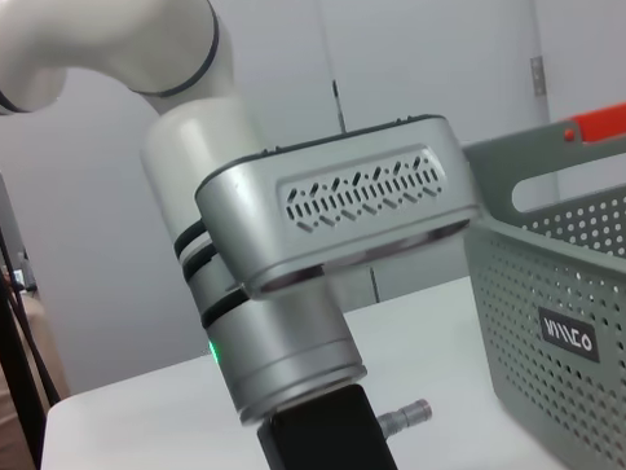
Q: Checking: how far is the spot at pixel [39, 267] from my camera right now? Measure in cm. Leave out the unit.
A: 95
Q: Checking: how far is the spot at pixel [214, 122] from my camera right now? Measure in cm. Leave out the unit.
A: 39
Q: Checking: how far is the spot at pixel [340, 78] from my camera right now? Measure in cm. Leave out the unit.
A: 94
